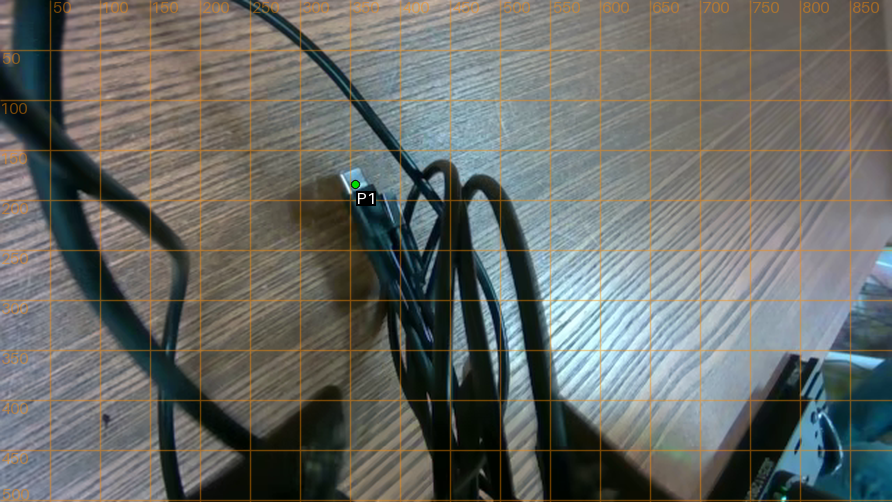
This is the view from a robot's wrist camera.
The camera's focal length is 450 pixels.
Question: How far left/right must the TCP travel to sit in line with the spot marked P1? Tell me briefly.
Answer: Roughly 3.1 centimeters left for the spot marked P1.

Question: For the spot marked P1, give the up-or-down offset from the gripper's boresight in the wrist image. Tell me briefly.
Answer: Roughly 2.4 centimeters up.

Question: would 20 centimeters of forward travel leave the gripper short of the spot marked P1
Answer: no

